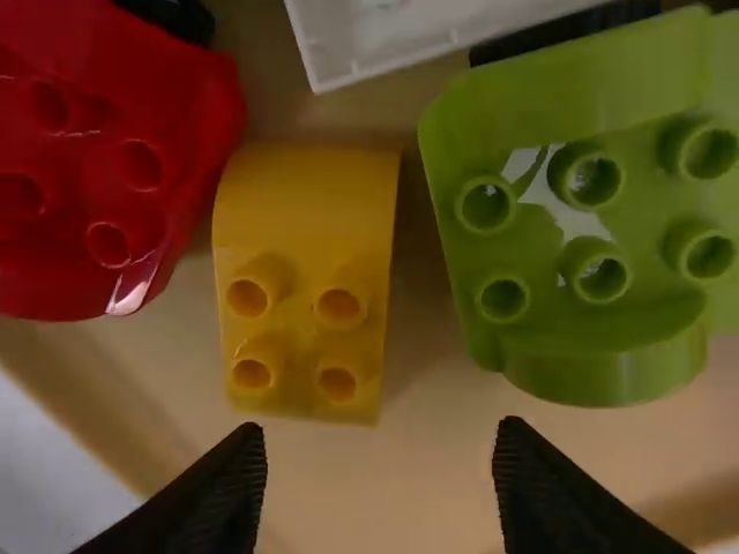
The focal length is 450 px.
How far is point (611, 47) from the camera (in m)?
0.06
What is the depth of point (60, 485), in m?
0.15
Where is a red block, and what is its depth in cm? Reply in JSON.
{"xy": [116, 156], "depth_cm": 6.9}
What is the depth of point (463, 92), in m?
0.07
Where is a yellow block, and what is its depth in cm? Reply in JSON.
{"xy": [306, 290], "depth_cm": 8.2}
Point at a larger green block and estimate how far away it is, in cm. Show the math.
Location: (579, 219)
Edge pixels: (570, 43), (652, 399)
Size in the image = sqrt((652 - 570)^2 + (399 - 43)^2) = 365 px
Actual size ≈ 5.7 cm
Distance = focal length * actual size / size in the image = 450 * 5.7 / 365 = 7.0 cm
